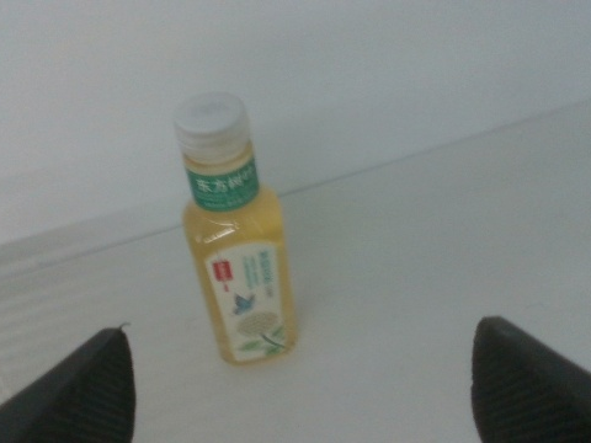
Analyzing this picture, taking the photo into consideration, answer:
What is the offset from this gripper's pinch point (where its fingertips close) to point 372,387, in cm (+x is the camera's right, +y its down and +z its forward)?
(5.2, 8.9, 28.1)

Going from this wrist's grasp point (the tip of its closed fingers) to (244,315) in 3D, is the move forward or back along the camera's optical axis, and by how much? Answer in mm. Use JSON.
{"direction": "forward", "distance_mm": 258}

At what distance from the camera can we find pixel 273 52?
18.54 inches

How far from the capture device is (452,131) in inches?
23.54

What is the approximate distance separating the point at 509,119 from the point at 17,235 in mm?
512

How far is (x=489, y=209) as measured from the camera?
0.521 meters

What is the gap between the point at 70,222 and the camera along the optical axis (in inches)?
20.26

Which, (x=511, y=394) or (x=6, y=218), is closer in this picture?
(x=511, y=394)

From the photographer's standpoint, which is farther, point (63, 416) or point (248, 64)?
point (248, 64)

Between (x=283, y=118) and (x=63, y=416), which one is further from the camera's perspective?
(x=283, y=118)

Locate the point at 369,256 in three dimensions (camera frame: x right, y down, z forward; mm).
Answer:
(66, 31, 495)

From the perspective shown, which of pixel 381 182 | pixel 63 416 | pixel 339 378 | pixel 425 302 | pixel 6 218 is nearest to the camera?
pixel 63 416

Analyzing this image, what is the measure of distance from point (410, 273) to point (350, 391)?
12.4 centimetres

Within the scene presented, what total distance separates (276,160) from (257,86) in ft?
0.278

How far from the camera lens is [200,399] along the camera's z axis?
0.408m

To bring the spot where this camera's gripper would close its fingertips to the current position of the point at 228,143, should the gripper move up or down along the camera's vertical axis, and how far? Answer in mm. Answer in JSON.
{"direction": "up", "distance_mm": 71}

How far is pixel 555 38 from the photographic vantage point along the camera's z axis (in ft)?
1.839

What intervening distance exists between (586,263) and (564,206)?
0.072 metres

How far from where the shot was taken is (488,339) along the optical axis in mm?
109

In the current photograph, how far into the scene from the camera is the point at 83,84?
435 millimetres

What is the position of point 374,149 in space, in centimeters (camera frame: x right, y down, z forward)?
(8.3, -7.5, 58.0)

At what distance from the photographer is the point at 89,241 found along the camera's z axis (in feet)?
1.754

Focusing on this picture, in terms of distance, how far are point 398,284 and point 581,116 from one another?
0.316 meters

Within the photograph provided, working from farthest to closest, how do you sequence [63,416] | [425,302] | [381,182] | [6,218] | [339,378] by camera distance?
[381,182], [6,218], [425,302], [339,378], [63,416]

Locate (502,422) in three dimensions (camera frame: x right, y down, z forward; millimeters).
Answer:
(39, 38, 104)

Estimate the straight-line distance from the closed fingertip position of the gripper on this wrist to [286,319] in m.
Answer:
0.279

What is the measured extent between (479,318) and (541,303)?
5.0 cm
